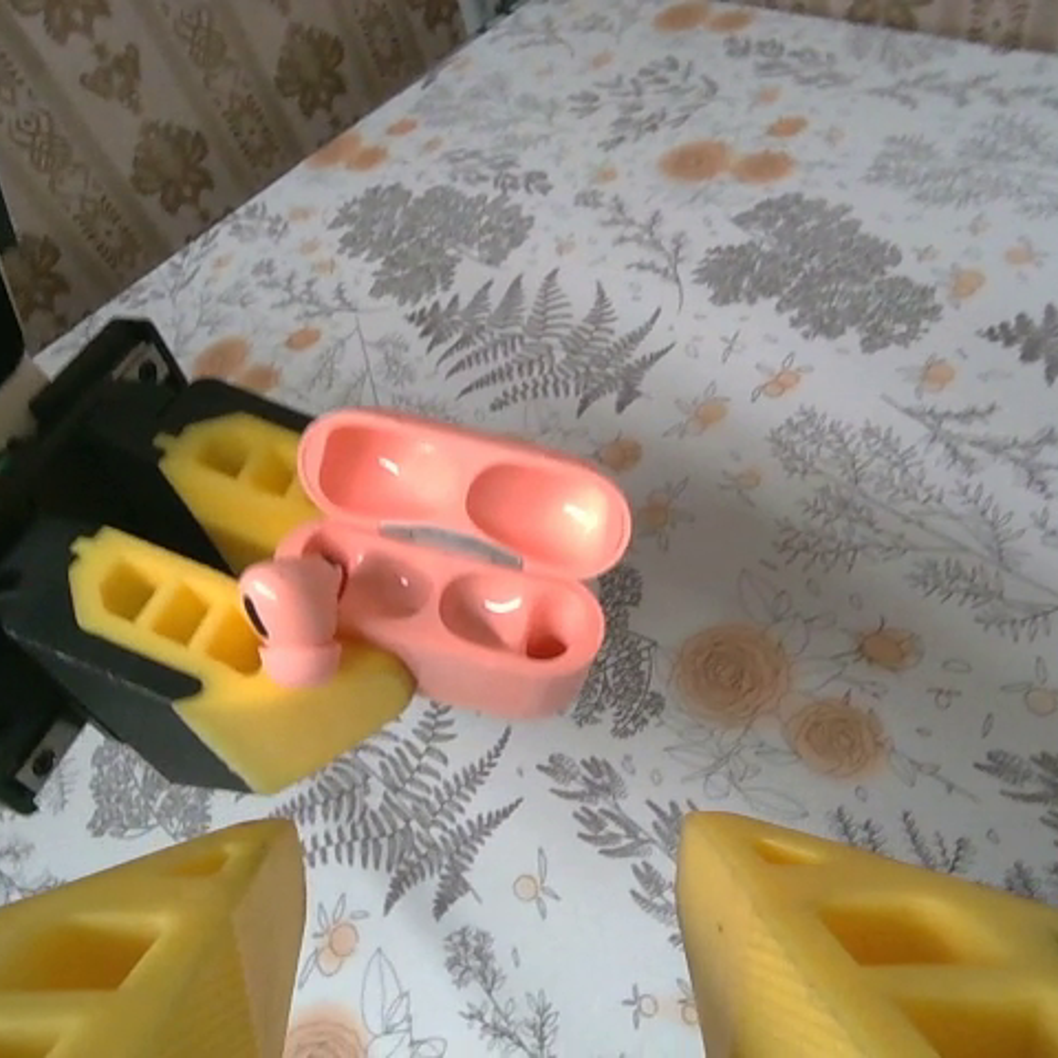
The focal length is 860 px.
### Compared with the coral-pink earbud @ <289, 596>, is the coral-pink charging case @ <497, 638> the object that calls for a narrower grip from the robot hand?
no

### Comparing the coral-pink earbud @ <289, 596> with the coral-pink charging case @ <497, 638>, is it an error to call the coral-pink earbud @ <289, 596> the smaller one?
no

